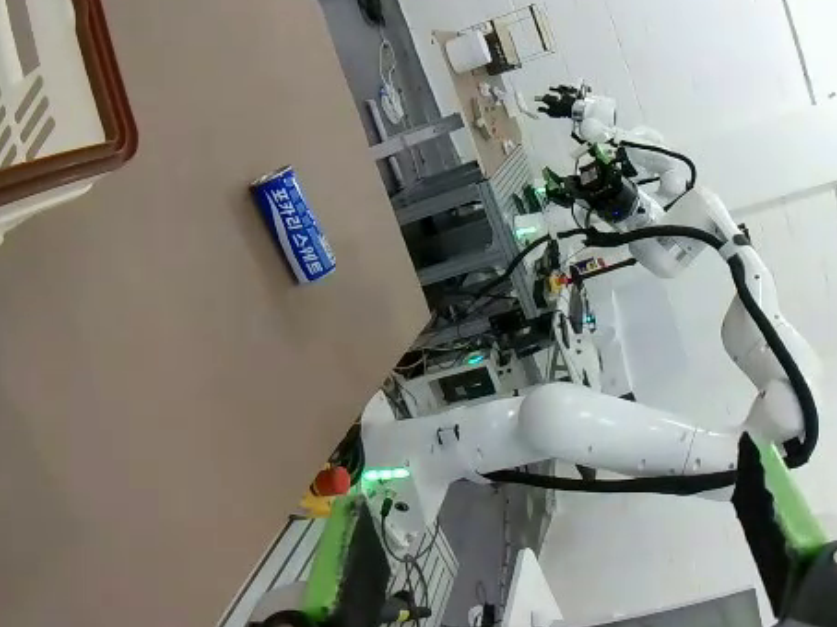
Prompt: Determine the distance from the blue can @ (277, 190) to the basket @ (26, 115). (Unit: millimeters)
Response: About 439 mm.

Prompt: Width across the blue can @ (277, 190), please. (Unit: millimeters)
Response: About 51 mm.

Prompt: Okay, the blue can @ (277, 190) versus the basket @ (26, 115): which one's closer to the camera?
Response: The basket.

